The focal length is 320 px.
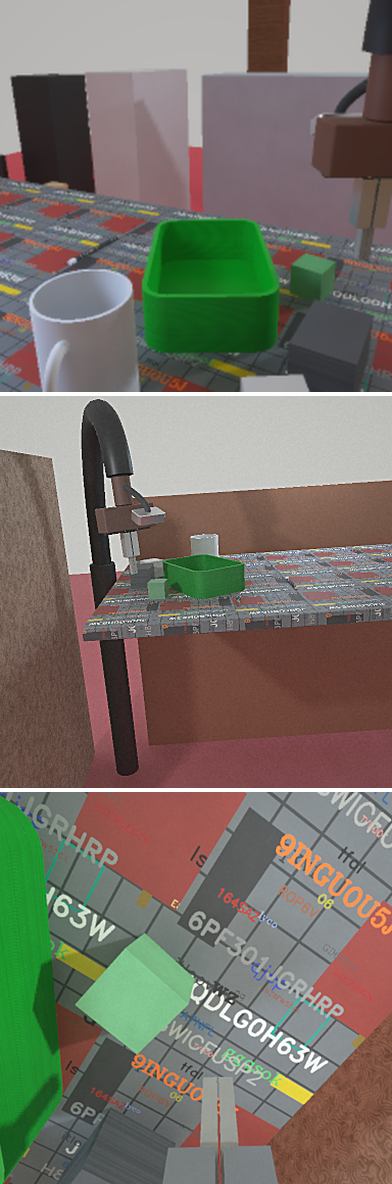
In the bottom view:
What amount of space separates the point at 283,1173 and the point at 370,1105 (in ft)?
0.710

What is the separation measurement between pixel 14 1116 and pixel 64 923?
0.381 ft

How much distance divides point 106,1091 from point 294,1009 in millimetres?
152

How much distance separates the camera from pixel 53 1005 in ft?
0.728

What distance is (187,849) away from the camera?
185 millimetres

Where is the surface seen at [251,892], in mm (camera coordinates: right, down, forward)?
(33, -57, 190)

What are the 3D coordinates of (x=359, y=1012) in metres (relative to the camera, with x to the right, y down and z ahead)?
(0.111, 0.016, 0.210)

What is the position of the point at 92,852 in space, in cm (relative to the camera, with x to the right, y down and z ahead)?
(-6.0, -7.9, 18.9)

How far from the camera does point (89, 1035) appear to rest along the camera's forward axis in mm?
231

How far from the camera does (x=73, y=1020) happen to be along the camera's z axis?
22.8cm

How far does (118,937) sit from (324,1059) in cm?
16.4

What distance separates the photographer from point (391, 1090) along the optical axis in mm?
472

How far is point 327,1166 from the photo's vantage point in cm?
50.2

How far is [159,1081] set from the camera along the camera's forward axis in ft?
0.788

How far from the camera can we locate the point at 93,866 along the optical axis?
0.192 metres

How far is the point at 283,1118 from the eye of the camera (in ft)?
0.800
